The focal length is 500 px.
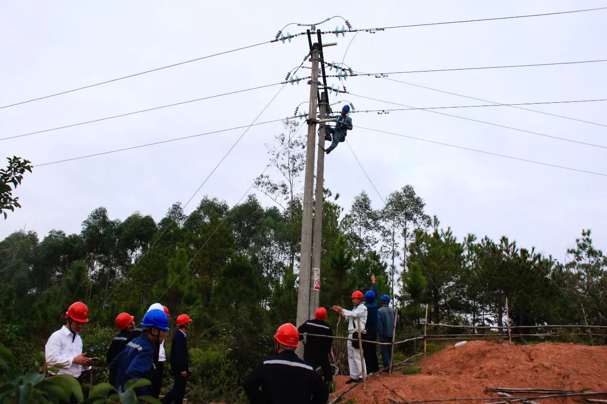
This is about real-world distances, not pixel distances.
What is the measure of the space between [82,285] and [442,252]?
16.4 meters

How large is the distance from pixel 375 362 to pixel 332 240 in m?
18.8

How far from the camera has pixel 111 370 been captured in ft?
18.1

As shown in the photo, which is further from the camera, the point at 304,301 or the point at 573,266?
the point at 573,266

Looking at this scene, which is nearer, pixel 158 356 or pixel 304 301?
pixel 158 356

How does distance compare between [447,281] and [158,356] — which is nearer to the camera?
[158,356]

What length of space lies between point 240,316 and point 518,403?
6.08 meters

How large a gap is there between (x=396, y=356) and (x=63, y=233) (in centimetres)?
4690

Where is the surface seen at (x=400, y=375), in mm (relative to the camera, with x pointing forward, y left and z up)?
(10109, -1955, -3498)

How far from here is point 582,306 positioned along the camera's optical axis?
57.3ft

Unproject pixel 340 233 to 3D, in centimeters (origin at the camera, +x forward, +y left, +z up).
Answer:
(3092, -229, -196)

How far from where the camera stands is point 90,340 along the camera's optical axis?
36.4ft

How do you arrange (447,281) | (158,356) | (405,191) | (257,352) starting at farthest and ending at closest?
(405,191)
(447,281)
(257,352)
(158,356)

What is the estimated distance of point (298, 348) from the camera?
9.18 meters

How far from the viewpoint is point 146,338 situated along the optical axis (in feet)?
13.6

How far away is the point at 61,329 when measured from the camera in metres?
5.32

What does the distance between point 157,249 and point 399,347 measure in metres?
20.1

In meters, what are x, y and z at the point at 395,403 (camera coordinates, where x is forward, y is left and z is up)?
(7.95, -1.45, -3.19)

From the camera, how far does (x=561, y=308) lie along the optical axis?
784 inches

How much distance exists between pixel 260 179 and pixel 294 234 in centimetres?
470

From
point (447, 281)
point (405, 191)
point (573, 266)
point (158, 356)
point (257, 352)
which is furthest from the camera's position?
point (405, 191)

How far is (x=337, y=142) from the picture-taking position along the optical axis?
1090 centimetres

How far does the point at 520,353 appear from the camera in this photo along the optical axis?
10.8 m
